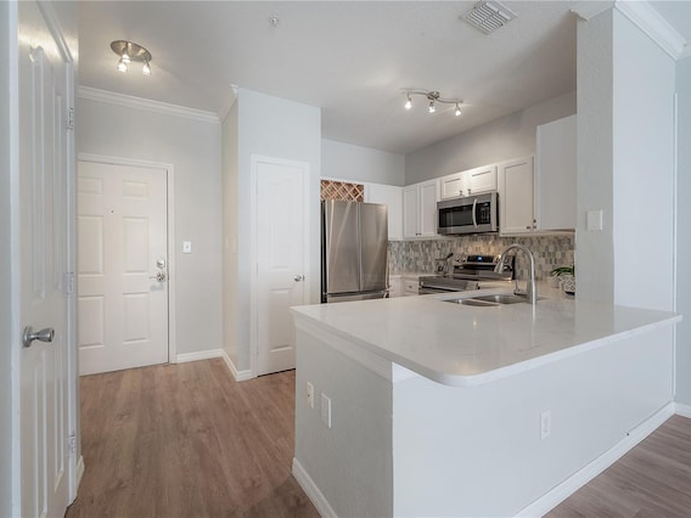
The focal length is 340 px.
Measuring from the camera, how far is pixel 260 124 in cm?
310

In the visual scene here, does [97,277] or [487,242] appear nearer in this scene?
[97,277]

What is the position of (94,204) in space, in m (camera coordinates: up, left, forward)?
(0.50, 2.32, 3.12)

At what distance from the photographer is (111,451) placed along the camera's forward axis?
6.37 feet

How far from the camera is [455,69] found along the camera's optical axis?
2725 mm

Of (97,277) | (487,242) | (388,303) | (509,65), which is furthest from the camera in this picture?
(487,242)

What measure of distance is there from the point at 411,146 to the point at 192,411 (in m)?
4.10

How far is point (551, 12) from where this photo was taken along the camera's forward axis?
6.72ft

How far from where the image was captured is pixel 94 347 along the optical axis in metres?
3.14

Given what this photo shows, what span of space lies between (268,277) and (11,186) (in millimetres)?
2306

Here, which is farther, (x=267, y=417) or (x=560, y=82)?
(x=560, y=82)

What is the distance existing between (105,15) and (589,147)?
10.0 ft

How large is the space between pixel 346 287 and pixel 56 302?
8.20 ft

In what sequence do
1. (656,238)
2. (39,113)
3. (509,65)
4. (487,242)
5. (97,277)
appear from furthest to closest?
(487,242) > (97,277) > (509,65) > (656,238) > (39,113)

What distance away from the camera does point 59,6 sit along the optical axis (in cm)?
136

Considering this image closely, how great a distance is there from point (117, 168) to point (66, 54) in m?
1.96

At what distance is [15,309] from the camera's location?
90 cm

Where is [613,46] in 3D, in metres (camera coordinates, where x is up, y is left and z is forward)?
(1.20, -1.51, 1.90)

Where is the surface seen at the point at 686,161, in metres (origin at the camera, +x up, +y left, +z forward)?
(0.66, -2.31, 2.28)

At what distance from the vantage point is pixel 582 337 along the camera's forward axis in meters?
1.11

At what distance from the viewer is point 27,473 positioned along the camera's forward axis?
97 centimetres

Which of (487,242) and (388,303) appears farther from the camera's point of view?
(487,242)

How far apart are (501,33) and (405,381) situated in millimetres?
2405
